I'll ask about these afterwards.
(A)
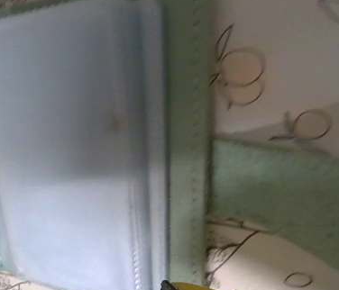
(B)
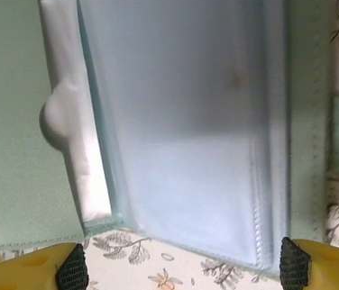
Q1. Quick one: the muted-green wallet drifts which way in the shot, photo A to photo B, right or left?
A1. Right

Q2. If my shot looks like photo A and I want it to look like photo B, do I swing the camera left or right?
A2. Left

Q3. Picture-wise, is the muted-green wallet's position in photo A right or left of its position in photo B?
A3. Left

